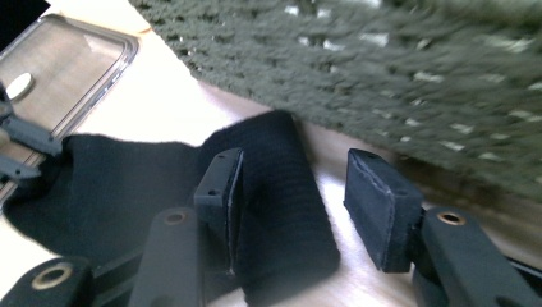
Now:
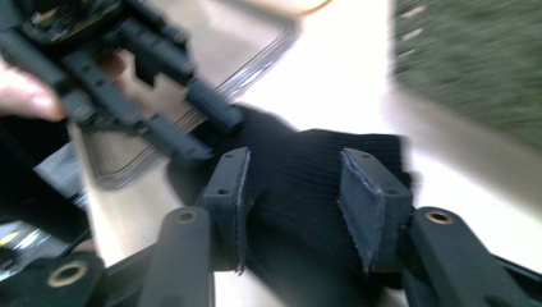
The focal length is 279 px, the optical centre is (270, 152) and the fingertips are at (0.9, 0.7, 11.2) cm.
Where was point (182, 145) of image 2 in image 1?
[7, 168]
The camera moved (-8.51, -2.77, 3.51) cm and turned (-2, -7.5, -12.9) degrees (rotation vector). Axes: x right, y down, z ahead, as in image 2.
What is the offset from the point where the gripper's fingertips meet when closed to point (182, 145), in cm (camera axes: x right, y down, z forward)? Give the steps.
Same point in image 1: (7, 168)
Lens distortion: small
With the camera's turn undone = (7, 168) rotated by (2, 7.5, 12.9) degrees = (72, 108)
Disparity in x = 72 - 182 = -110 px
Pixels from centre = 72 - 270 = -198 px
Depth = (focal length × move right - pixels from centre × move ahead) / disparity = (279 × (-8.51) - (-198) × 3.51) / (-110) = (-2374.29 - (-694.98)) / (-110) = -1679.31 / (-110) = 15.3 cm
Right of the camera = (x - centre x) × depth / focal length = (182 - 270) × 15.3 / 279 = -4.8 cm
Down from the camera = (y - centre y) × depth / focal length = (145 - 152) × 15.3 / 279 = -0.4 cm
From the fingertips = (right, down, depth) - fingertips = (-4.8, -0.4, 15.3) - (0.9, 0.7, 11.2) = (-5.7, -1.1, 4.1) cm
If I closed now, would that point be between the fingertips? no
